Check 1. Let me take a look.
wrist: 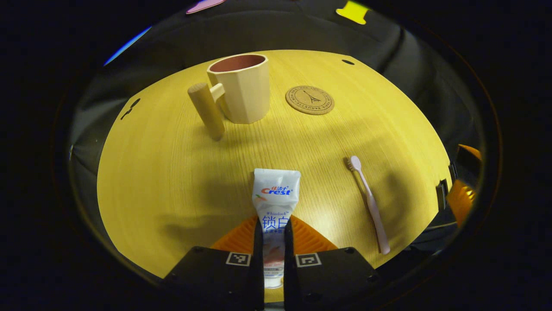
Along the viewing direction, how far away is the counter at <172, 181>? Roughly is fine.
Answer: 16cm
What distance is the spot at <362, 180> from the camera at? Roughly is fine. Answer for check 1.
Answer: 16cm
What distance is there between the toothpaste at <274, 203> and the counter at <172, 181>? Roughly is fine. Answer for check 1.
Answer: 15cm
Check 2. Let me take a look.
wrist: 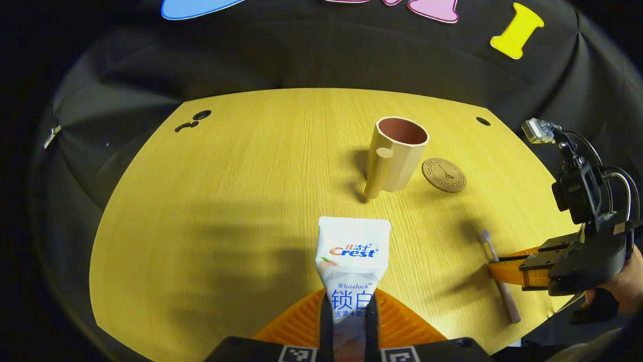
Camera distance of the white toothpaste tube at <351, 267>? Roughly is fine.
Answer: 12cm
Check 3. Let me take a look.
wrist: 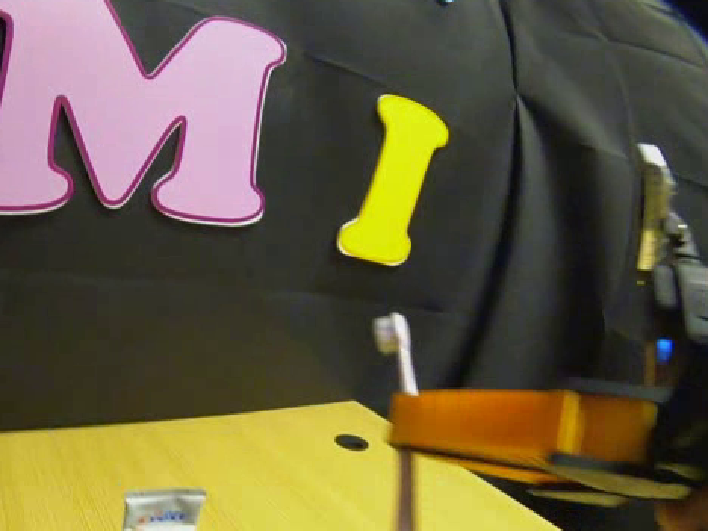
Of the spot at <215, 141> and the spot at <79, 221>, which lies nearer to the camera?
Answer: the spot at <79, 221>
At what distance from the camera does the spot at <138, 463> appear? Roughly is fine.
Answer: 47cm
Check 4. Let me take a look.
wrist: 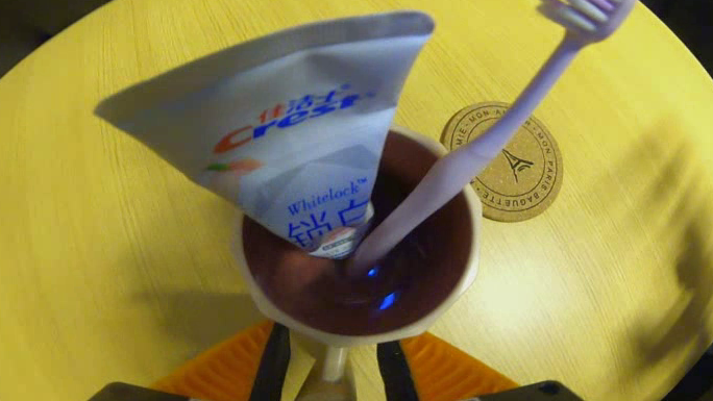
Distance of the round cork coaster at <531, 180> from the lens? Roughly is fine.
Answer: 21cm
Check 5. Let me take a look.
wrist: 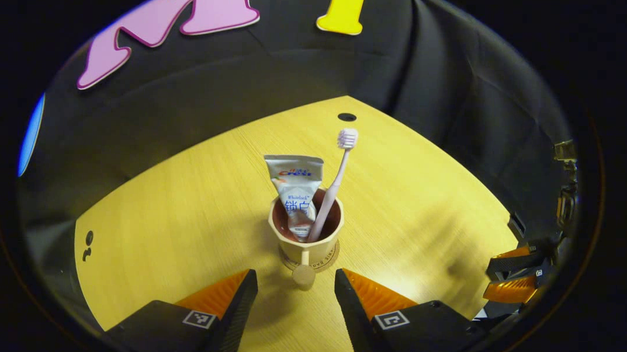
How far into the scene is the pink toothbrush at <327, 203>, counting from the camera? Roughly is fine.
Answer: 18cm
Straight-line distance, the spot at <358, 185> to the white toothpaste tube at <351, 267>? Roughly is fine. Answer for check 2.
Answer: 22cm
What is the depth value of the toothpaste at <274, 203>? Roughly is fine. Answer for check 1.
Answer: 13cm
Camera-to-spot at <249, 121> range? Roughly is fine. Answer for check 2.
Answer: 45cm
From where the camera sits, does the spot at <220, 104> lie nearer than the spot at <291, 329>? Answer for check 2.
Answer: no
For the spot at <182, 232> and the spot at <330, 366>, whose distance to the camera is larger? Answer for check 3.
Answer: the spot at <330, 366>
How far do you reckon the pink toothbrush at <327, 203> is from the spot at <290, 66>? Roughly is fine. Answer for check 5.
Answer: 39cm
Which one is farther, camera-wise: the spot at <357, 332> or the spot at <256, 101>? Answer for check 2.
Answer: the spot at <256, 101>
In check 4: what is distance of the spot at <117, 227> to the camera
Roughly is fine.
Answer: 19cm
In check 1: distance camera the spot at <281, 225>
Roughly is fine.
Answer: 12cm
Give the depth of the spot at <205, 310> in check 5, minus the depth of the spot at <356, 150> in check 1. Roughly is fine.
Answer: -12cm
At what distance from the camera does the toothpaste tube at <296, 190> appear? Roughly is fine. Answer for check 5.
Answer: 17cm
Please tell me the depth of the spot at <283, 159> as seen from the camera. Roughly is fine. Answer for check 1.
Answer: 18cm
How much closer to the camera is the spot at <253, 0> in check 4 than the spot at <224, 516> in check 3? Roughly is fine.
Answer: 18cm
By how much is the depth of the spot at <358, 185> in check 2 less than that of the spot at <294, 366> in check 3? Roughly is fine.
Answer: 39cm
